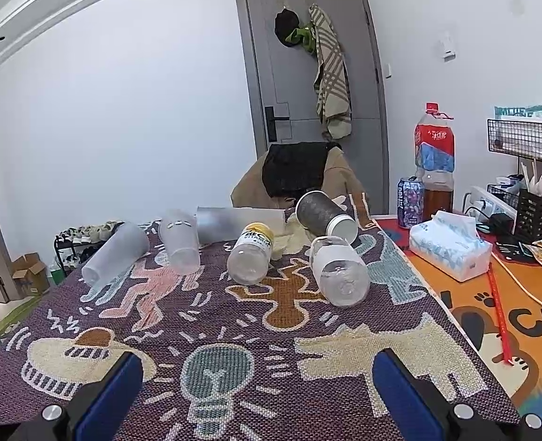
pixel (435, 220) distance from lens - 47.8 cm
pixel (162, 120) camera distance - 184.0 cm
greater camera distance (pixel (426, 293), pixel (161, 38)) - pixel (161, 38)
nearer the camera, pixel (332, 148) or pixel (399, 102) - pixel (332, 148)
pixel (161, 38)–pixel (435, 220) distance - 205.1 cm
